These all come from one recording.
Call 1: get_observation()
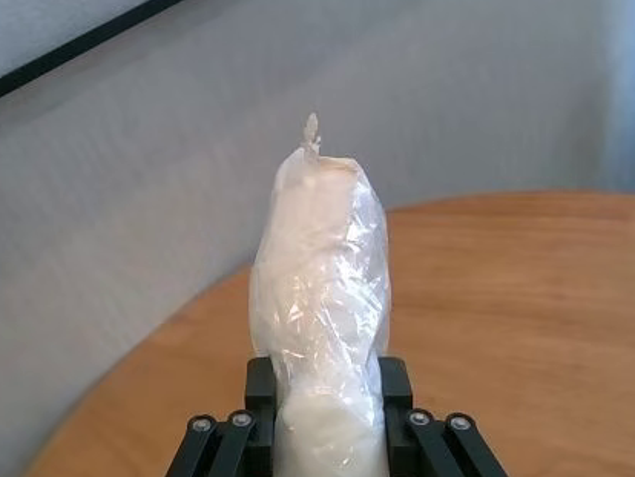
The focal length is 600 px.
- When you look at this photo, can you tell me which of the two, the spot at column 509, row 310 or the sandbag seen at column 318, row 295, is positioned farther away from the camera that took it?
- The spot at column 509, row 310
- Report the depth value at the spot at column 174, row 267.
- 53.2 centimetres
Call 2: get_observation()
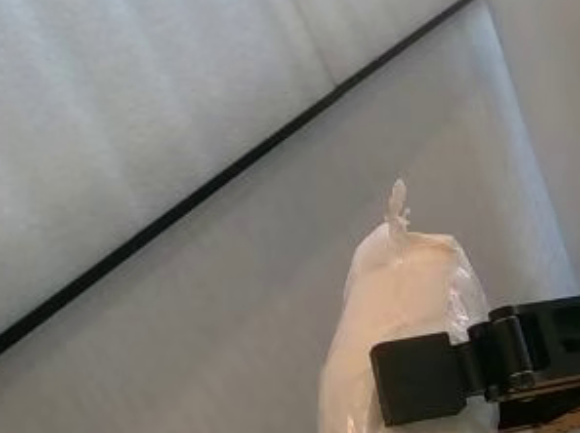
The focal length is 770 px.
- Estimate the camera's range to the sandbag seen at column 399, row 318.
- 18.1 centimetres
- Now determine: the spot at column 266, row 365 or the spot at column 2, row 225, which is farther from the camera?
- The spot at column 266, row 365
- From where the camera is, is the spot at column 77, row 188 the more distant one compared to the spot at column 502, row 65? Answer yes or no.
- No
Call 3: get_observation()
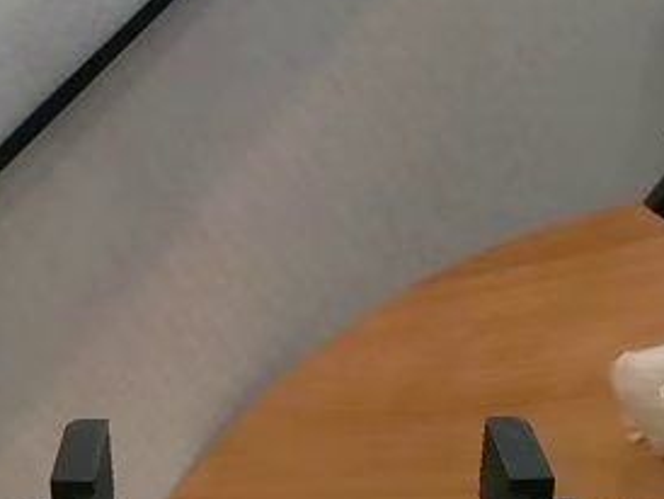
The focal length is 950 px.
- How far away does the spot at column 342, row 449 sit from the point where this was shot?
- 57.0 centimetres
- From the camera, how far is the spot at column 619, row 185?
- 101.3 centimetres
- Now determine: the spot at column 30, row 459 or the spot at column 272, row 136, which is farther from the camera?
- The spot at column 272, row 136
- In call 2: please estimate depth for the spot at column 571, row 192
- 121.6 centimetres
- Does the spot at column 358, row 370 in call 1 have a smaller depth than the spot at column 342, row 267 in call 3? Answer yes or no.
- Yes
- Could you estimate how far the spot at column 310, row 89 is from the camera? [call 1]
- 59.1 centimetres
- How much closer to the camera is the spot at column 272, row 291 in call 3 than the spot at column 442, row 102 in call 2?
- 35.6 centimetres
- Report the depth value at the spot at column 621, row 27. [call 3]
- 102.3 centimetres
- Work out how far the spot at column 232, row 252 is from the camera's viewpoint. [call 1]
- 57.2 centimetres
